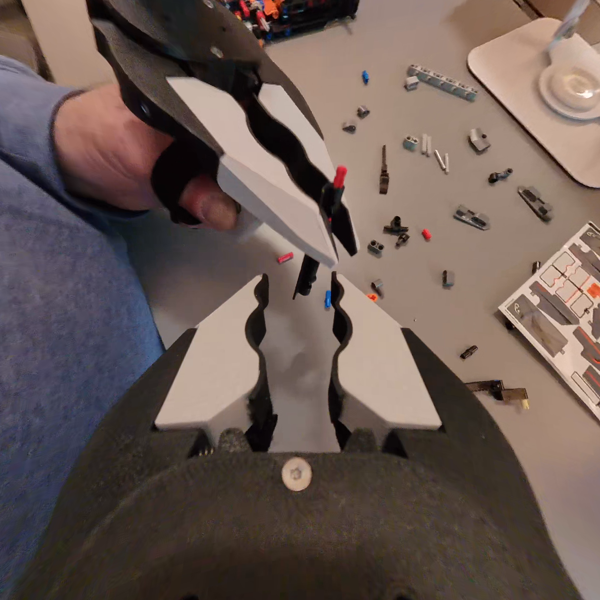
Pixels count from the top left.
> If I drew a straight line from pixel x=31, y=596 to pixel x=186, y=78, how long would it be? (in cm)
15.7 centimeters.
> How far do you reckon pixel x=219, y=73 is from pixel x=66, y=79? (in cm)
29.7 centimeters.
> Quick one: depth of pixel x=31, y=596? (in cm)
3.8 centimeters.
> I'd like the distance from the camera to pixel x=186, y=78. (in cm)
10.8 centimeters.
> Please tell me whether pixel x=219, y=73 or pixel x=66, y=79 is farther from the camera.
Pixel x=66, y=79.
